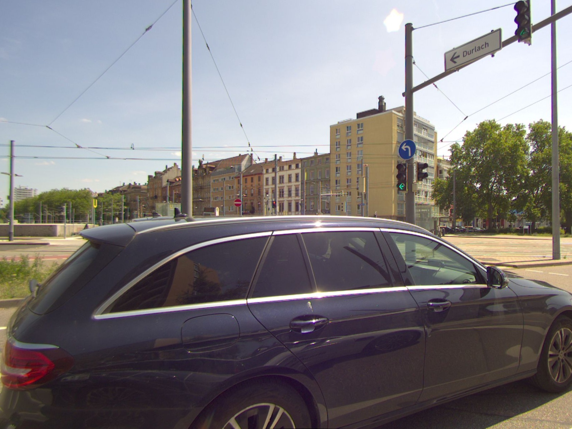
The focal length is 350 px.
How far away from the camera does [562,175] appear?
186ft

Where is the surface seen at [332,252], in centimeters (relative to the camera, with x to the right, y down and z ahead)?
(44, 34, 326)

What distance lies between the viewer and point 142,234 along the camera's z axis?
5.89 ft

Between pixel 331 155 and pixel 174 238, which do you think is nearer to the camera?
pixel 174 238

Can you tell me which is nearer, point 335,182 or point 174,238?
point 174,238

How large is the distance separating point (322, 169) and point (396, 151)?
228 ft

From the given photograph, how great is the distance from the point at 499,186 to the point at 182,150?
225ft

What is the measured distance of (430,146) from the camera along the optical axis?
76.3 meters

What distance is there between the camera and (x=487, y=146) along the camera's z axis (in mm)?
55182

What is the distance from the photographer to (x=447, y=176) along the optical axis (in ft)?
222

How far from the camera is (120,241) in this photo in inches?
67.4

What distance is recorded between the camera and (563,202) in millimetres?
59479

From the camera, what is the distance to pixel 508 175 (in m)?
58.4

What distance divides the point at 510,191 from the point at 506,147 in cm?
1712

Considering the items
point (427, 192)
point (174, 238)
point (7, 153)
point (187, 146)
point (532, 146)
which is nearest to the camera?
point (174, 238)

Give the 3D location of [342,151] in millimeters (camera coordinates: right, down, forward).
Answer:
(12247, -13036, 75223)

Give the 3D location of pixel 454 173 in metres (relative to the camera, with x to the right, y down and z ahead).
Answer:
(31.74, -7.43, 64.23)

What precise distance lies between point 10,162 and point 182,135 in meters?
25.4

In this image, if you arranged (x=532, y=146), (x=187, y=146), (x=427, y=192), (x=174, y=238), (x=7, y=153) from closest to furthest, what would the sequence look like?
1. (x=174, y=238)
2. (x=187, y=146)
3. (x=7, y=153)
4. (x=532, y=146)
5. (x=427, y=192)

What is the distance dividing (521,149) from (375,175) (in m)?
26.6

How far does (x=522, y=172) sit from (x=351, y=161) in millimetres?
31259

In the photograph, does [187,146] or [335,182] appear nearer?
[187,146]

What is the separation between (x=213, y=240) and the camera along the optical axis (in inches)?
74.7
